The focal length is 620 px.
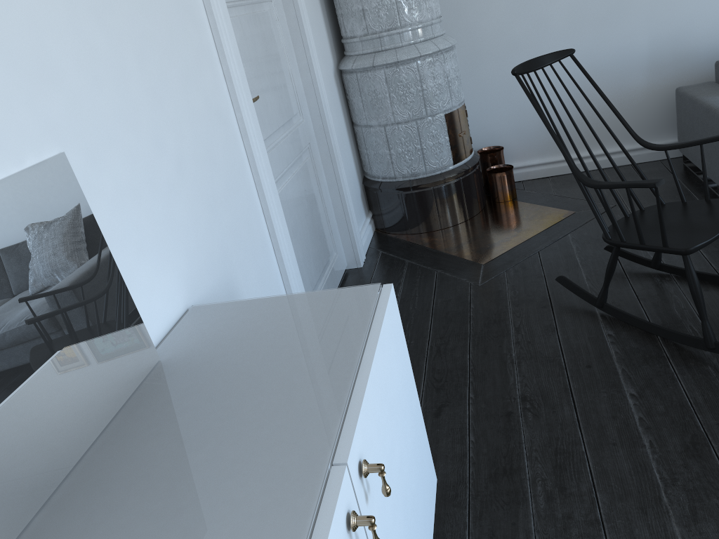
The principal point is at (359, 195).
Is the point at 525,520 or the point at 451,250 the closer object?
the point at 525,520

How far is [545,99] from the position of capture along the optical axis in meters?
4.00

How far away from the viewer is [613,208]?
345cm

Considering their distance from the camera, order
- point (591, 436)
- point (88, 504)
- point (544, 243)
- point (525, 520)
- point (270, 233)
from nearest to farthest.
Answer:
1. point (525, 520)
2. point (591, 436)
3. point (270, 233)
4. point (544, 243)
5. point (88, 504)

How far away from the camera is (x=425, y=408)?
218 centimetres

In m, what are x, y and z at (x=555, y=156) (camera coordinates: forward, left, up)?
(4.11, -1.31, 0.26)

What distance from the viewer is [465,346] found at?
8.17ft

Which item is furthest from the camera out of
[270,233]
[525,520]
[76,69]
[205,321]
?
[205,321]

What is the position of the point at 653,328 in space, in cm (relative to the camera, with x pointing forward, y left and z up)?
(229, -109, -49)

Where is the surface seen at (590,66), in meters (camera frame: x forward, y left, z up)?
(3.88, -1.45, 0.81)

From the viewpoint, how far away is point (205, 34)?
6.57ft

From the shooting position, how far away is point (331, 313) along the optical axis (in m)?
10.6

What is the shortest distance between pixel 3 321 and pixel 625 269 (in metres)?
2.51

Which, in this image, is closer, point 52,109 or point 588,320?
point 52,109

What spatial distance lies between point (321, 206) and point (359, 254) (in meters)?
0.42

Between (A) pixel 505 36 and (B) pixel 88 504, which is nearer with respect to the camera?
(A) pixel 505 36

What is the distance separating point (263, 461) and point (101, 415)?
873 centimetres

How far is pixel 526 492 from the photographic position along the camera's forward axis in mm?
1744

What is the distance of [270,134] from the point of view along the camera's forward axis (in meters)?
2.59

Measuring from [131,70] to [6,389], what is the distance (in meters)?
0.84

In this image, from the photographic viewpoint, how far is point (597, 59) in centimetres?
386

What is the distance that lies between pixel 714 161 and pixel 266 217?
2.40m

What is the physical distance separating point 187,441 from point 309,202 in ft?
25.0
